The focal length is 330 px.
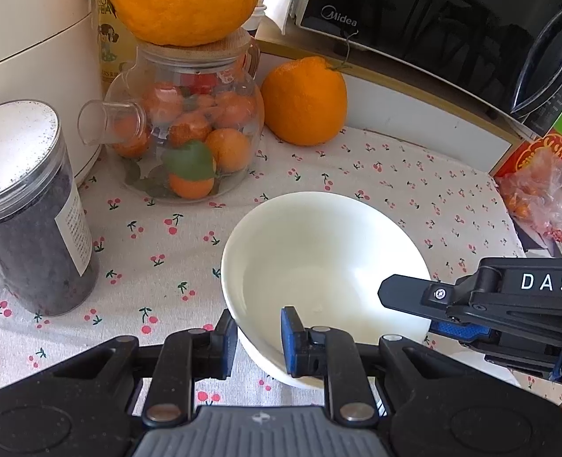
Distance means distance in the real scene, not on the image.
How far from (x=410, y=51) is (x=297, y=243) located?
0.908ft

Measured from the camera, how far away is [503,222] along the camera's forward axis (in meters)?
0.413

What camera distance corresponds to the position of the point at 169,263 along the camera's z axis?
22.6 cm

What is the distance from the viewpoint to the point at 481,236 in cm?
37.9

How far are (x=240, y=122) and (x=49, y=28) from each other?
172 millimetres

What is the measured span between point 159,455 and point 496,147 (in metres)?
0.635

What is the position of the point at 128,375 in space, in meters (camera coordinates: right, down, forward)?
(-0.042, 0.040, 0.076)

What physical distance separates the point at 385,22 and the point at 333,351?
33.6 cm

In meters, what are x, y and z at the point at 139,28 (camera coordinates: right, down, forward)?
(-0.079, -0.117, 0.151)

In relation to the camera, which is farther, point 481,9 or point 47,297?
point 481,9

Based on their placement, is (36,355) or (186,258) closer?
(36,355)

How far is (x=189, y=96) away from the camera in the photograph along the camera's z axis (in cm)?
21.1

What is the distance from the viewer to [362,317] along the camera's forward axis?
0.192 meters

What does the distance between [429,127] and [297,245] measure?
1.234ft

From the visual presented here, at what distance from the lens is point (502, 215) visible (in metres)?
0.422

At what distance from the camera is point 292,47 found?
0.353 m

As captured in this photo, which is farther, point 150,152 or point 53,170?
point 150,152

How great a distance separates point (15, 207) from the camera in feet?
0.337

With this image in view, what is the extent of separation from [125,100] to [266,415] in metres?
0.211

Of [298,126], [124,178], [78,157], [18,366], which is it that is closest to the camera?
[18,366]

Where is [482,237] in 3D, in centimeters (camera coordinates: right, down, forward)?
(27.1, 0.9, 37.9)

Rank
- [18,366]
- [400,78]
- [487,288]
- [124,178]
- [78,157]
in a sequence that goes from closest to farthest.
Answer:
[487,288], [18,366], [78,157], [124,178], [400,78]

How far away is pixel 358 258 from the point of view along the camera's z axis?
205 mm
